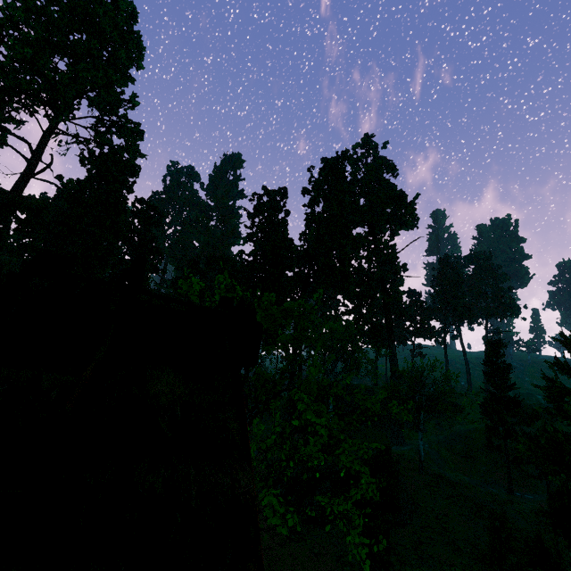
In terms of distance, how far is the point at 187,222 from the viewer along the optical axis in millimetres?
70625

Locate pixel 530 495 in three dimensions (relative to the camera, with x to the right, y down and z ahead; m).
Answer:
(26.62, 22.84, 31.03)

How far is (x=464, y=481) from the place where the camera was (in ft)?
99.8

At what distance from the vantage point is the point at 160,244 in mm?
66562

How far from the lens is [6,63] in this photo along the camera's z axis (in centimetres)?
3042

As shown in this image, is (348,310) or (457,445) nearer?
(457,445)

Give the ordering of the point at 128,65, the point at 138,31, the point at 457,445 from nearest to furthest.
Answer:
the point at 128,65
the point at 457,445
the point at 138,31

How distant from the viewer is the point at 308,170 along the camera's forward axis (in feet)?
153

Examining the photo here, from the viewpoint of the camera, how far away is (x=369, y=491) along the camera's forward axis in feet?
24.2

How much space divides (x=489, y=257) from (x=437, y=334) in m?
25.5

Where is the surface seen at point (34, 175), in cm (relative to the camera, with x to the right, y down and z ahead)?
(-2653, -1164, 3016)

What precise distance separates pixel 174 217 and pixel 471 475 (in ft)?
245

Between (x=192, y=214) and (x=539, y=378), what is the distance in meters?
99.2

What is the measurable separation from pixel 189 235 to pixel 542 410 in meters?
68.6

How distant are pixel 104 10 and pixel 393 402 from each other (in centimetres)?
5330

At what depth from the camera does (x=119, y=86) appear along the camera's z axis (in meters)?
33.4

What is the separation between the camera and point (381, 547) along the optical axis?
4.45m

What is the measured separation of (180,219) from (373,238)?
48.2 metres

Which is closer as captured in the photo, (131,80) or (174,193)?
(131,80)

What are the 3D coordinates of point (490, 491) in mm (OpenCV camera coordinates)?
(20014, 20101, 27906)

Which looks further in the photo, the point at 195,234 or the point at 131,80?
the point at 195,234

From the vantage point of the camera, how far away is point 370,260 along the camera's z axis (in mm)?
43188

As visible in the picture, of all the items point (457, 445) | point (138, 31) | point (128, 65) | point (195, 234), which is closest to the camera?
point (128, 65)
